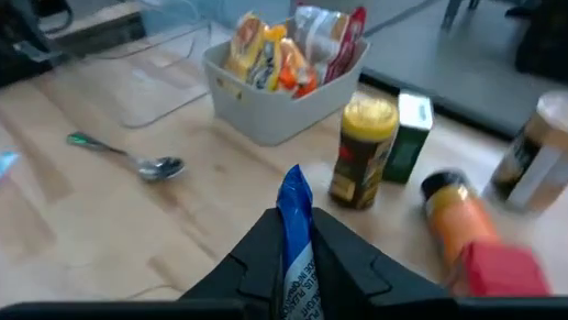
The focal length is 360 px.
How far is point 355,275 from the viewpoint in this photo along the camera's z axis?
6.6cm

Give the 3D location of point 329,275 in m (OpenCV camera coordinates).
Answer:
(0.010, 0.025, 0.078)

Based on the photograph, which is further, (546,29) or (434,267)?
(546,29)

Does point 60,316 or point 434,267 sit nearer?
point 60,316

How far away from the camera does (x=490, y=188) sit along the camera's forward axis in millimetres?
395

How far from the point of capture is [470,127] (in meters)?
0.49

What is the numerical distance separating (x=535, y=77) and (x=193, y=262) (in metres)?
2.69

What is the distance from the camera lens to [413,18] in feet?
9.74

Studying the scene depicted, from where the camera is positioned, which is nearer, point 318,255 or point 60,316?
point 60,316

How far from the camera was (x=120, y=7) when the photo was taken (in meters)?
0.74

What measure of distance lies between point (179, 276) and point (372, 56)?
2.40m

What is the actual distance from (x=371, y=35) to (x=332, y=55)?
8.105 ft

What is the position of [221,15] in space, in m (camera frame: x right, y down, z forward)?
(-0.082, -0.188, 0.465)

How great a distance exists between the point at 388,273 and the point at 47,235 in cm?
36.7

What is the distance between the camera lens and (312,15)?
0.47 metres

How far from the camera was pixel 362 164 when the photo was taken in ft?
1.06

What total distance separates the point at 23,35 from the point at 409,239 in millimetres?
463

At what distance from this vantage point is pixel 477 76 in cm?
230.5

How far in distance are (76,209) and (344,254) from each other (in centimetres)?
36.4

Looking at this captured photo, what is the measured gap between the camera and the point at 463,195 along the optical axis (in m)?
0.34

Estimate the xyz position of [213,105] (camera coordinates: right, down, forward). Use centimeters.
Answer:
(-9.5, -7.4, 47.8)

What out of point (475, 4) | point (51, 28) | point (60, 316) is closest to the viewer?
point (60, 316)

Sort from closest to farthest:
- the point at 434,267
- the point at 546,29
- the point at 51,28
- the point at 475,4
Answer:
the point at 434,267
the point at 51,28
the point at 546,29
the point at 475,4
